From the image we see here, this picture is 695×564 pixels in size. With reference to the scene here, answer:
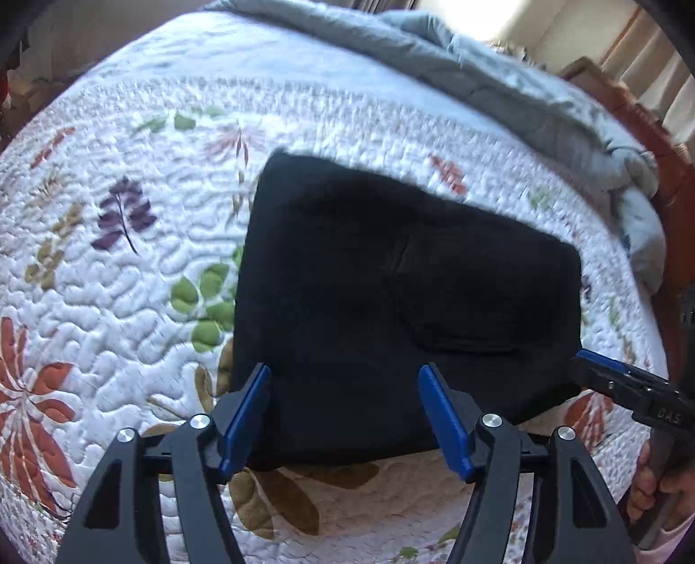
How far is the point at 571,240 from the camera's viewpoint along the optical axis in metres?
0.375

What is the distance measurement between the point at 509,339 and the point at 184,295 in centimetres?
22.8

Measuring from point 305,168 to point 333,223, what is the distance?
53 mm

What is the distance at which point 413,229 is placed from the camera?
18.7 centimetres

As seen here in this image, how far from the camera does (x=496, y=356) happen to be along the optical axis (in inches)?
6.34

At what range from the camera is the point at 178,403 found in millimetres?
131

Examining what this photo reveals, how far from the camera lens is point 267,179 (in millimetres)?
186

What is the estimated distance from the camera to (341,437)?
0.117 meters

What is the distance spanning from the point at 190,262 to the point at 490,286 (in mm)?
215

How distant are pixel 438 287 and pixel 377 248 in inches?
1.82

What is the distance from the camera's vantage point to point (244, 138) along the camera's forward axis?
263 millimetres

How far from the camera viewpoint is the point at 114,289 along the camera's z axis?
14.5 centimetres

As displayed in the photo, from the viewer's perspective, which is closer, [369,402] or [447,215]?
[369,402]

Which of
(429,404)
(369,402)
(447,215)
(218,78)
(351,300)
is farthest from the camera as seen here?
(218,78)

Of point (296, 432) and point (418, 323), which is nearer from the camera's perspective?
point (296, 432)

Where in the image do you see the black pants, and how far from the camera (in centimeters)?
(390, 304), 16.1 centimeters

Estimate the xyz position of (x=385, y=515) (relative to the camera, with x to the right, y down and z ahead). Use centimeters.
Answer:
(2.6, 15.5, 13.2)

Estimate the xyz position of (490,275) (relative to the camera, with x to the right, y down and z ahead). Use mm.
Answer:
(101, -6, 177)
